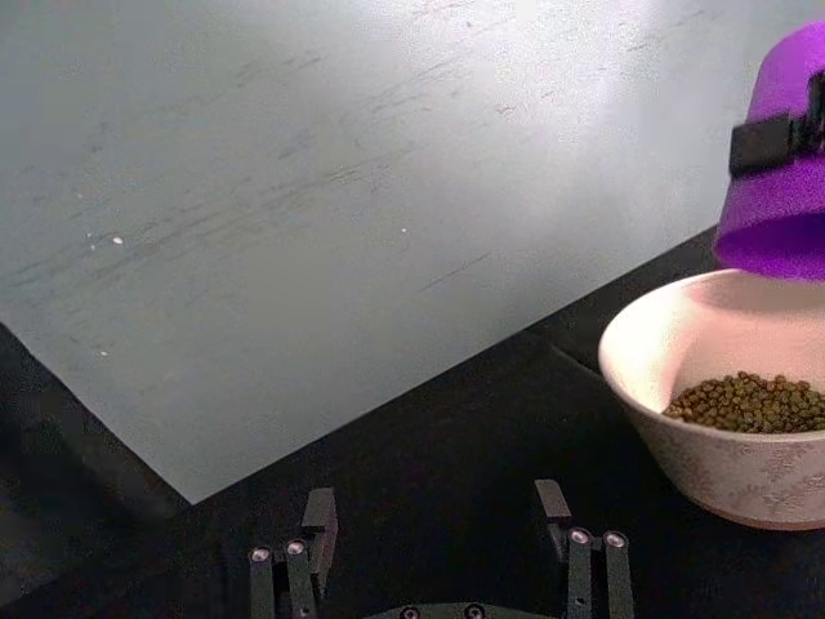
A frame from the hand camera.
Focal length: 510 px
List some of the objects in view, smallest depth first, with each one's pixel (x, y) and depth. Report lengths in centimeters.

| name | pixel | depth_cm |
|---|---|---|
| brown pellet | [744, 401] | 27.4 |
| white bowl | [678, 335] | 29.3 |

